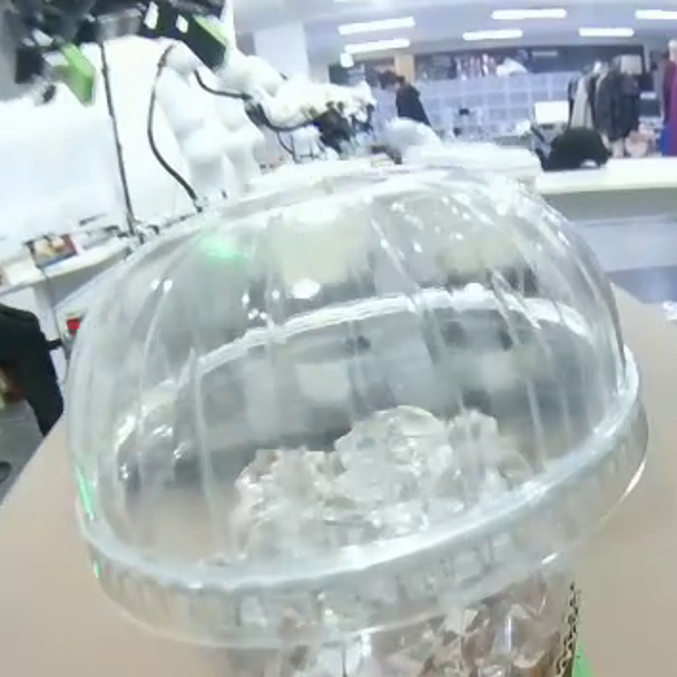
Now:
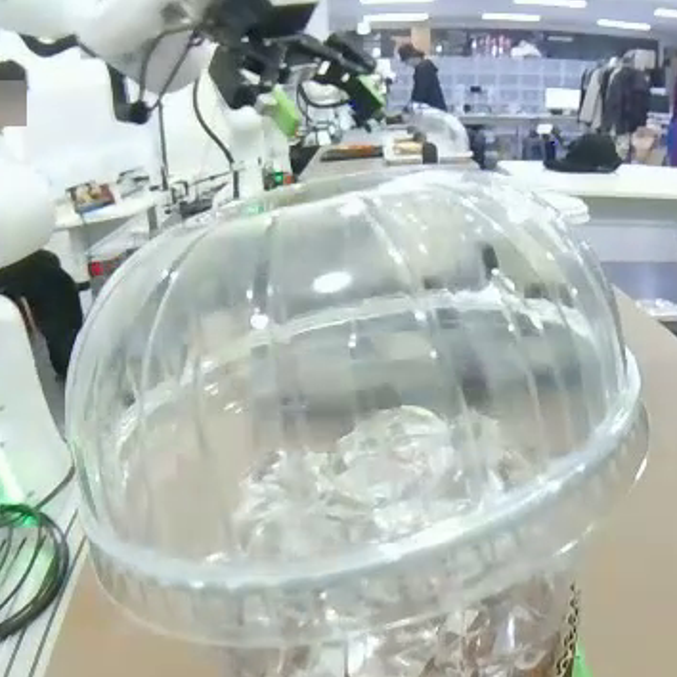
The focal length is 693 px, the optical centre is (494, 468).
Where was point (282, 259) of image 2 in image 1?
moved
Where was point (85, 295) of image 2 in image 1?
[56, 353]
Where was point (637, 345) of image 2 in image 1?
[639, 344]
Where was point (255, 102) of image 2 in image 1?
[46, 71]
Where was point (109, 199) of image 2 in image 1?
[72, 250]
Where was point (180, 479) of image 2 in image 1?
moved
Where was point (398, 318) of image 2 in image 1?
moved
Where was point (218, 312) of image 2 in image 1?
moved
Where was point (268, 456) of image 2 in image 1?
moved
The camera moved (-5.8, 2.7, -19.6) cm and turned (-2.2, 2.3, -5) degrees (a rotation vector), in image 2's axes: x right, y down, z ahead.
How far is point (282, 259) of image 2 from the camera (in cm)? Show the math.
Same point in image 1: it moved, so can't triangulate
Depth ≈ 8.3 cm
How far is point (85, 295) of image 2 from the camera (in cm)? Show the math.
Same point in image 1: (56, 353)
Lens distortion: too large to triangulate
Depth ≈ 214.5 cm
